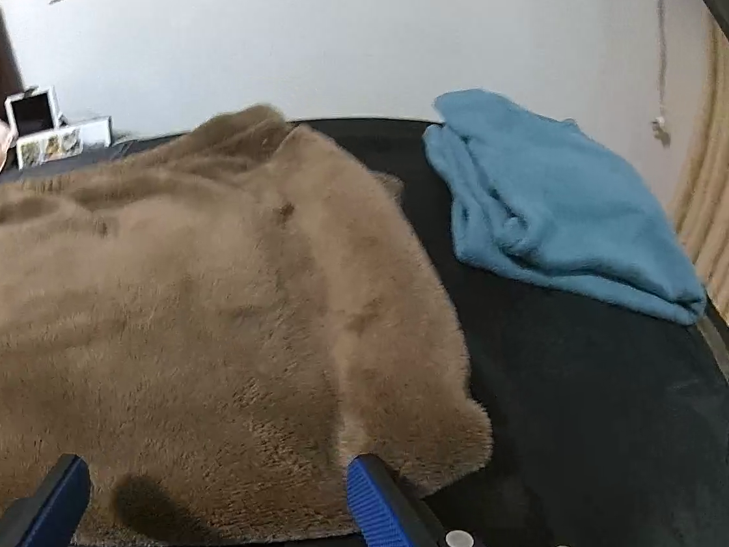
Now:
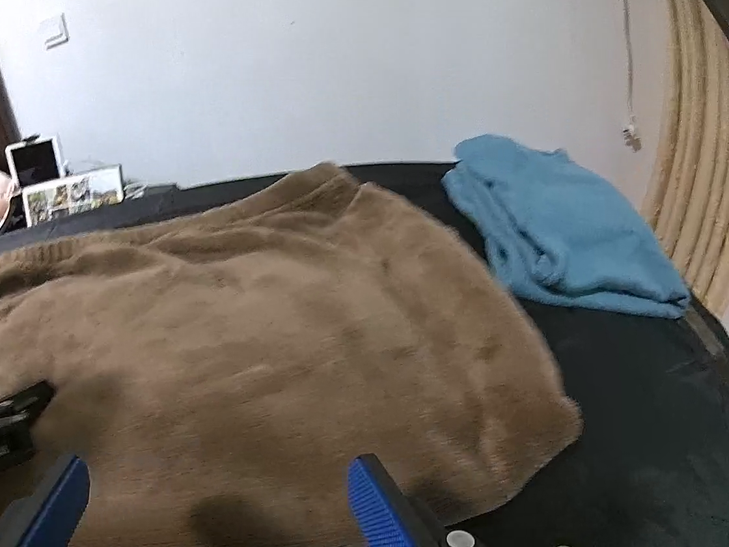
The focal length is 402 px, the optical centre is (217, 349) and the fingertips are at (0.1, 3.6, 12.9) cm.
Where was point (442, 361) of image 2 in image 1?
[303, 329]
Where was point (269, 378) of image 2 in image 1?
[86, 329]
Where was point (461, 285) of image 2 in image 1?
[353, 234]
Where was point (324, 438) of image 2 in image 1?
[115, 403]
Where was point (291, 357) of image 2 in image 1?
[115, 309]
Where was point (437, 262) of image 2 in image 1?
[338, 207]
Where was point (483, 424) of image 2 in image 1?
[338, 422]
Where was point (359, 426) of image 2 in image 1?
[162, 396]
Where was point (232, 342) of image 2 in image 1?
[72, 290]
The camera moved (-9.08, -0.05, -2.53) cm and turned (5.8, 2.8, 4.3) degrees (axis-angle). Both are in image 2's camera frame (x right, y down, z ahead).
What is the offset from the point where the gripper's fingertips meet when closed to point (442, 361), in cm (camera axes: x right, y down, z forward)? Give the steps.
In image 1: (303, 329)
Lens distortion: too large to triangulate
Depth by eye ≈ 18.8 cm
Right of the camera ≈ 11.9 cm
Down from the camera ≈ 0.6 cm
From the fingertips = (right, down, depth) - fingertips = (11.9, 0.6, 18.8) - (0.1, 3.6, 12.9) = (11.8, -3.0, 5.9) cm
Is that point where the fingertips would close? no
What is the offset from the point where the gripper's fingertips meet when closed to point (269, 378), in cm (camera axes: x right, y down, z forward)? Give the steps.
In image 1: (86, 329)
Lens distortion: small
Corrected for the turn = (86, 329) rotated by (-5.8, -2.8, -4.3) degrees = (64, 381)
Parallax in x = 64 - 269 = -205 px
Pixels from centre = 64 - 217 = -153 px
Depth = (focal length · move right - pixels from centre · move ahead) / parallax = (402 · (-9.08) - (-153) · (-2.53)) / (-205) = (-3650.16 - 387.09) / (-205) = -4037.25 / (-205) = 19.7 cm
Right of the camera = (x - centre x) · depth / focal length = (269 - 217) · 19.7 / 402 = 2.5 cm
Down from the camera = (y - centre y) · depth / focal length = (378 - 349) · 19.7 / 402 = 1.4 cm
From the fingertips = (right, down, depth) - fingertips = (2.5, 1.4, 19.7) - (0.1, 3.6, 12.9) = (2.4, -2.2, 6.8) cm
Is that point where the fingertips would close? no
